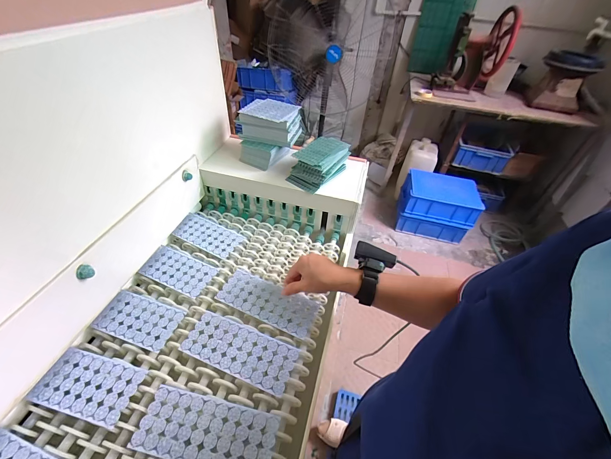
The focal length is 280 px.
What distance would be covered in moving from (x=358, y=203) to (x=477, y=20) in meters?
1.686

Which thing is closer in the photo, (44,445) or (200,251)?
(44,445)

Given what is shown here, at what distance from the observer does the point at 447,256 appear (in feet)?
6.400

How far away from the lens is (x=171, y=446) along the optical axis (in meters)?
0.382

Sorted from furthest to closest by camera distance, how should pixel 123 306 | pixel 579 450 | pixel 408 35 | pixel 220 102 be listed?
1. pixel 408 35
2. pixel 220 102
3. pixel 123 306
4. pixel 579 450

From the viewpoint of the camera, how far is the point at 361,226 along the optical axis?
215.9 cm

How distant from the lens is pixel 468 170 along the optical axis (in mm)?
2108

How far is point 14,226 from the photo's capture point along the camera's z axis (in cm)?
45.6

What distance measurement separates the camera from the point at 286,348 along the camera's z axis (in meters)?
0.484

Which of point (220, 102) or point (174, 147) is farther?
point (220, 102)

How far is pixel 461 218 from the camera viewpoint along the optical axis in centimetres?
190.4

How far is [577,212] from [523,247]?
0.397m

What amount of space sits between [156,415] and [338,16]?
1898 millimetres

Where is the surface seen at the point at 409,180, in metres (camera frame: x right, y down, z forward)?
(0.797, -0.371, 2.122)

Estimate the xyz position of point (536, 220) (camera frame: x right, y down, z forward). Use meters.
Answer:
(1.755, -0.069, 2.112)

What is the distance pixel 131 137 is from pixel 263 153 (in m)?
0.276

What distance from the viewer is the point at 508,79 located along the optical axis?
5.857 feet

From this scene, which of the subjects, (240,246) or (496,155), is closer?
(240,246)

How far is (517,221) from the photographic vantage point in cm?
215.7

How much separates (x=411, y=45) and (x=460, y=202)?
115.0 centimetres

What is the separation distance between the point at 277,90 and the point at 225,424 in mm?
2708

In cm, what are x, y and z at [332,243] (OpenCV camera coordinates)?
(6.6, 3.4, 69.1)

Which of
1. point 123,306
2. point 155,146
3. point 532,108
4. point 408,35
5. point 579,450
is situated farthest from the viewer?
point 408,35
